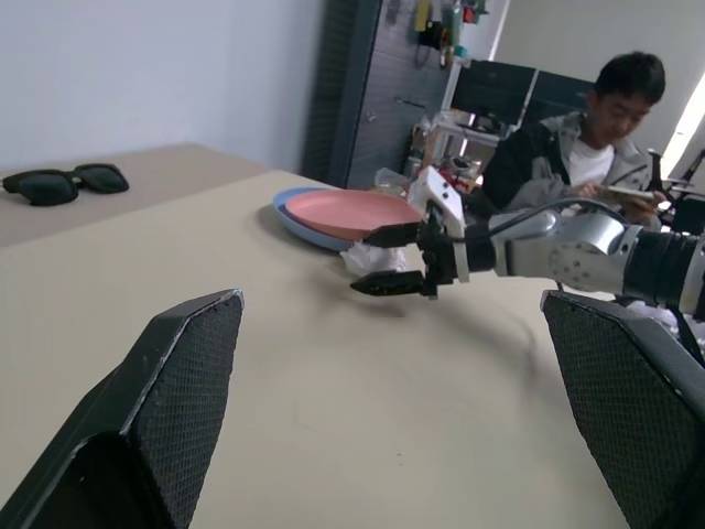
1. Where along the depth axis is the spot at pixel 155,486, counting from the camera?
That's 6cm.
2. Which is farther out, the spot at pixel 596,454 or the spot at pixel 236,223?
It would be the spot at pixel 236,223.
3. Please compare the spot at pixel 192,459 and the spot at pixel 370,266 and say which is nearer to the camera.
That would be the spot at pixel 192,459.
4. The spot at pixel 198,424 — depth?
Estimated at 8cm.
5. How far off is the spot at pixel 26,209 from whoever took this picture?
Depth: 48cm.
